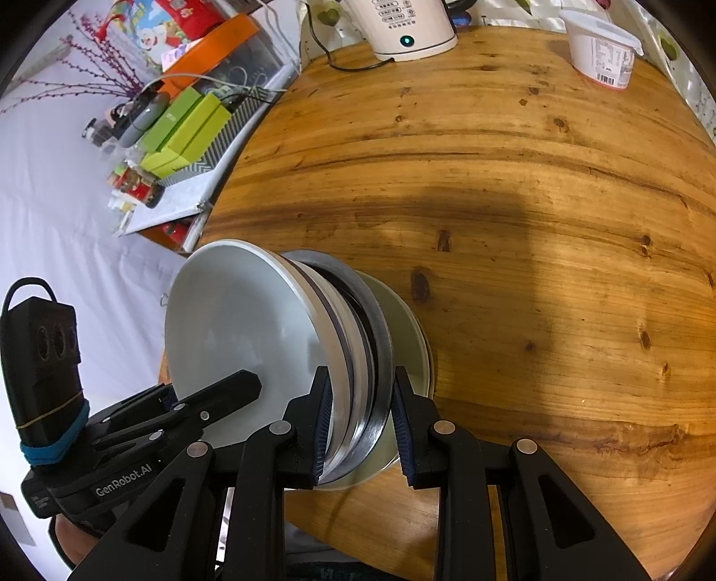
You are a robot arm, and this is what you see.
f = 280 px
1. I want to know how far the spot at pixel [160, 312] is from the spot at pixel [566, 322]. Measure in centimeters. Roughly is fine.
129 cm
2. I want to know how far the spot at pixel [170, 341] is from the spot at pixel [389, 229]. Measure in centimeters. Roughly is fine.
18 cm
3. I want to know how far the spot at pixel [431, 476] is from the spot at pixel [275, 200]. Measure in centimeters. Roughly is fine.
31 cm
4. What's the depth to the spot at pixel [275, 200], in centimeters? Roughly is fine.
29 cm
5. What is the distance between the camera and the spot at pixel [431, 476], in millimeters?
61 mm
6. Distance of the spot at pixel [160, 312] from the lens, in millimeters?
976 mm
